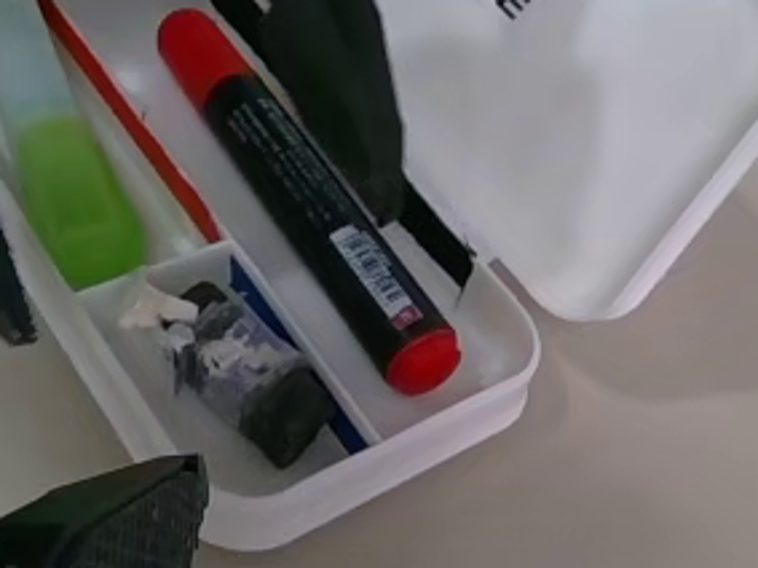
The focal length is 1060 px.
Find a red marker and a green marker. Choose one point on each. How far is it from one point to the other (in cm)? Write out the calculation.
Red marker: at (376, 293), depth ~ 22.8 cm
Green marker: at (84, 221), depth ~ 22.3 cm
Difference across the image ~ 6.3 cm
Depth difference = 22.8 - 22.3 = 0.5 cm
Distance = sqrt(difference across the image**2 + depth difference**2) = sqrt(6.3**2 + 0.5**2) = 6.3 cm
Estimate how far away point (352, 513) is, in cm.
23.3
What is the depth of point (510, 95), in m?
0.254
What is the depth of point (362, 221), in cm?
24.0
